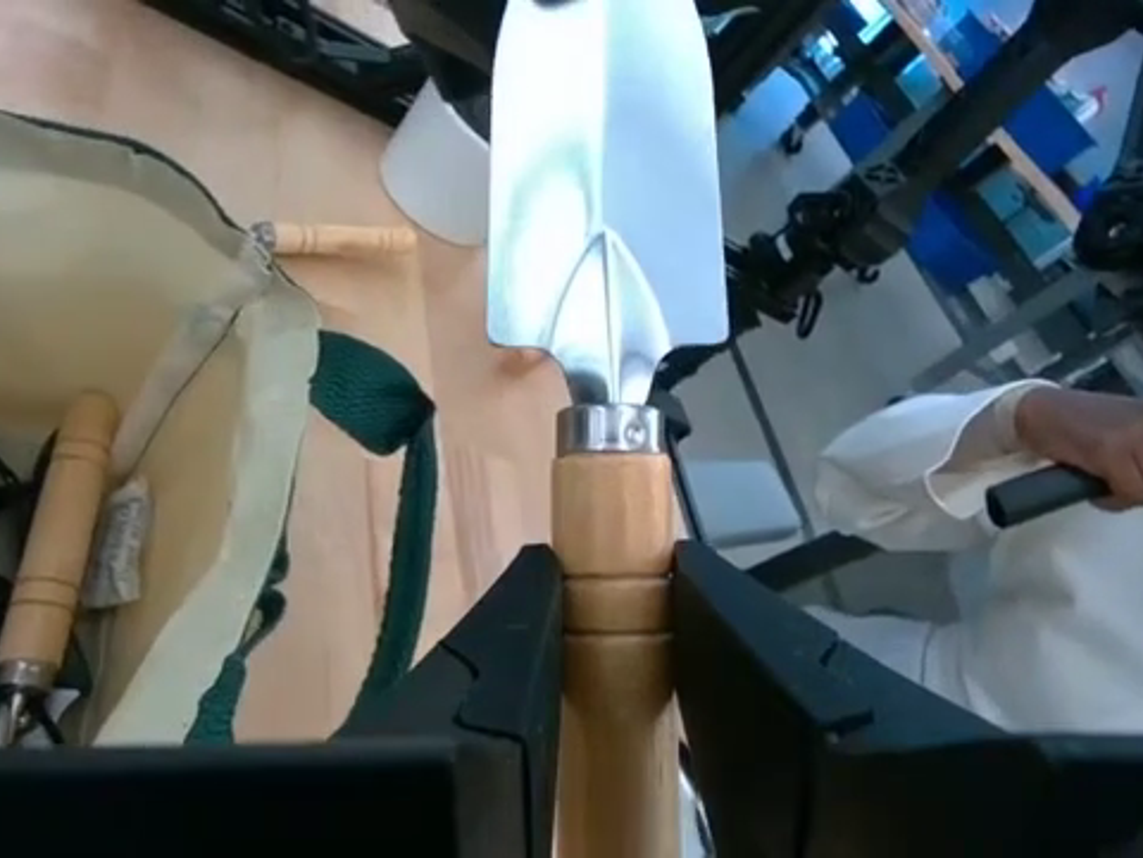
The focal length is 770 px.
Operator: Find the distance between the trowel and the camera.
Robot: 10.1 cm.
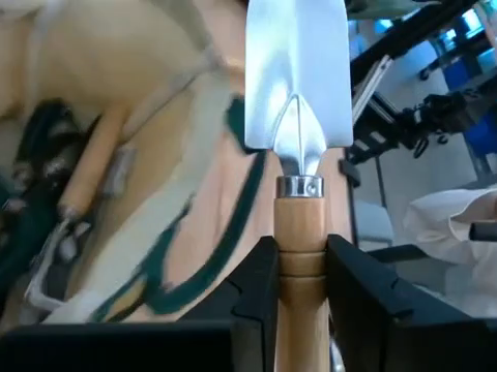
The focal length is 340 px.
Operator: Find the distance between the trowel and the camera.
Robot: 10.0 cm.
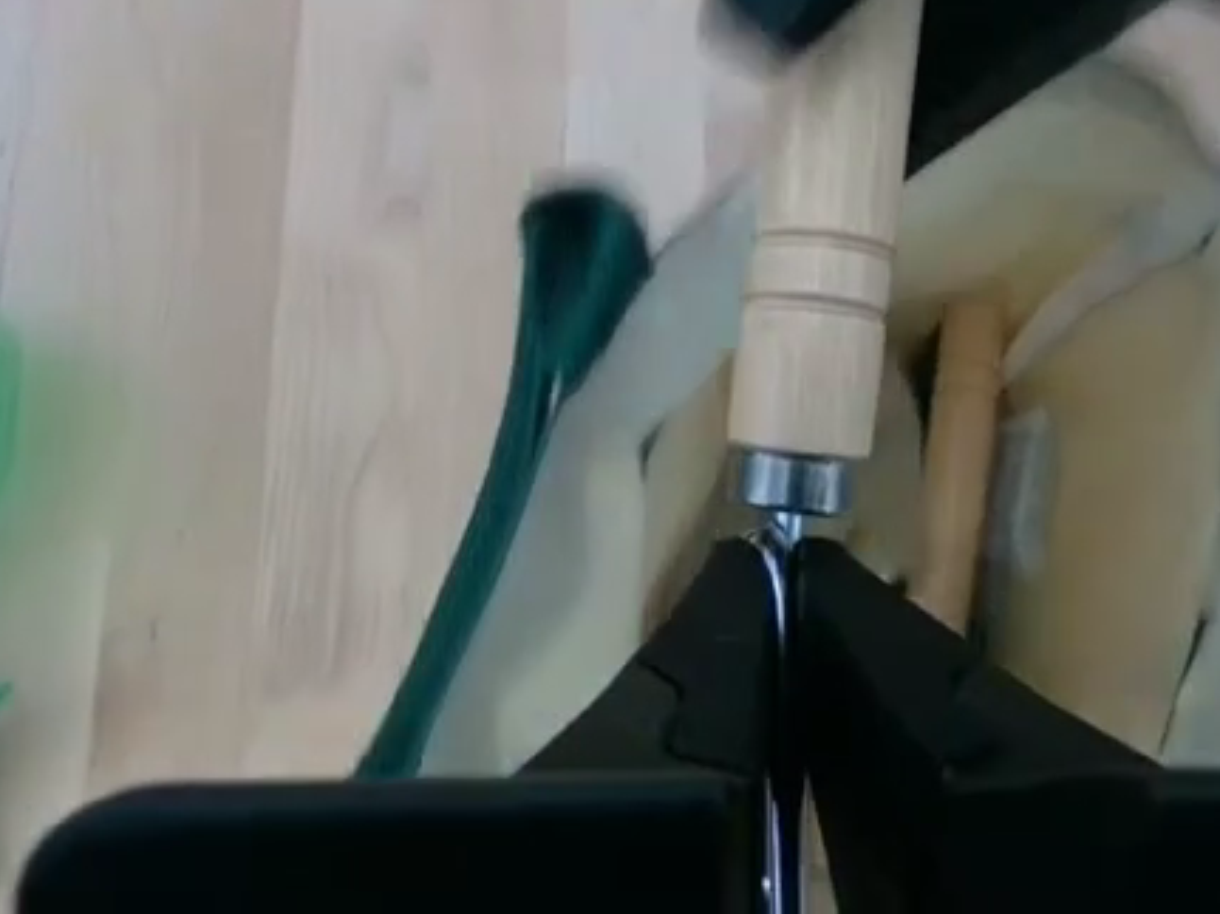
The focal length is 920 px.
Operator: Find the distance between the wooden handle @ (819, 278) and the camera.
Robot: 9.8 cm.
